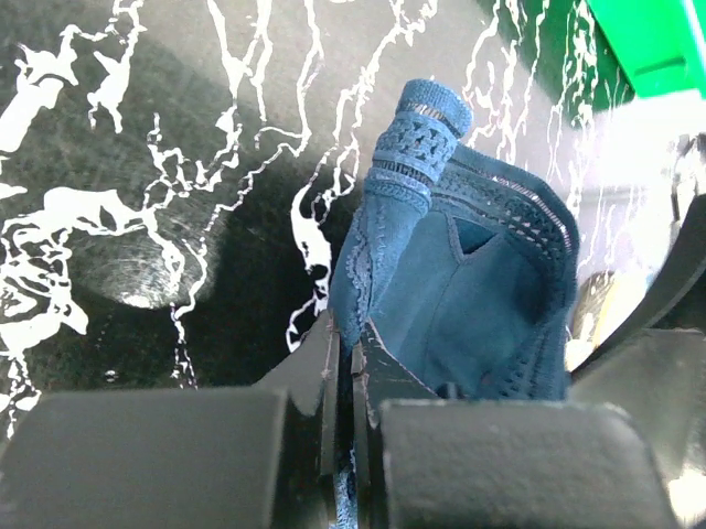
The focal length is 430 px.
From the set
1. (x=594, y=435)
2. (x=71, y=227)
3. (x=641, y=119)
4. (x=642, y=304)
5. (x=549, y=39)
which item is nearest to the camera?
(x=594, y=435)

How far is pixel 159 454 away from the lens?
0.105 feet

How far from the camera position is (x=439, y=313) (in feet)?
0.57

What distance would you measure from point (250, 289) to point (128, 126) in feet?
0.22

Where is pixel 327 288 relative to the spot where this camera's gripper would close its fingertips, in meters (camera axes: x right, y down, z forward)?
(-0.010, -0.011, 0.033)

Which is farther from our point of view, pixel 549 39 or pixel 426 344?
pixel 549 39

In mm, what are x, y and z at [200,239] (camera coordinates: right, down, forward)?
(-53, -10, 148)

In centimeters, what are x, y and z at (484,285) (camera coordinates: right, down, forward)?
(5.3, 0.7, 17.5)

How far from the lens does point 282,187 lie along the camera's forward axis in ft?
0.55

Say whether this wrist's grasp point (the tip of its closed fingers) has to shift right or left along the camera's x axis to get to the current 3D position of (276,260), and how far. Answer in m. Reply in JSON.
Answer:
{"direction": "left", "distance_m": 0.028}

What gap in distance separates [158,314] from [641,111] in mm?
498

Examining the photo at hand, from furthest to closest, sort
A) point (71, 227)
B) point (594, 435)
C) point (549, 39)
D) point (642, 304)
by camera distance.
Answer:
point (549, 39) > point (642, 304) > point (71, 227) > point (594, 435)

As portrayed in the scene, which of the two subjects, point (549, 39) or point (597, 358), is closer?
point (597, 358)

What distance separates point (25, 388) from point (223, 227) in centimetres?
7.4

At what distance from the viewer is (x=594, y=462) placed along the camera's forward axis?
0.03 m

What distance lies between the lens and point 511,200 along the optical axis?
0.561 ft

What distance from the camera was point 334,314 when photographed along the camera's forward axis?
12.6 centimetres

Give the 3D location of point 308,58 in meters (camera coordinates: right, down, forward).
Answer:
(-0.019, -0.086, 0.175)

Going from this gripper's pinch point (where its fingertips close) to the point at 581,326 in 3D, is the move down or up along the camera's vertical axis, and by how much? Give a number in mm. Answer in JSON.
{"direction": "down", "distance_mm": 27}

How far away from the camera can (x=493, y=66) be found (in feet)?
0.86

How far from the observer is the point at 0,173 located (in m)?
0.11

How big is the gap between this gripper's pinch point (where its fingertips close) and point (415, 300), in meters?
0.03

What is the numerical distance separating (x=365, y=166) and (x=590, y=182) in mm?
253

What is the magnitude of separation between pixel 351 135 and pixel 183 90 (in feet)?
0.24

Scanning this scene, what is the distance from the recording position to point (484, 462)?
34 millimetres

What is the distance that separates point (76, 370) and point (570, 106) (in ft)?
1.18
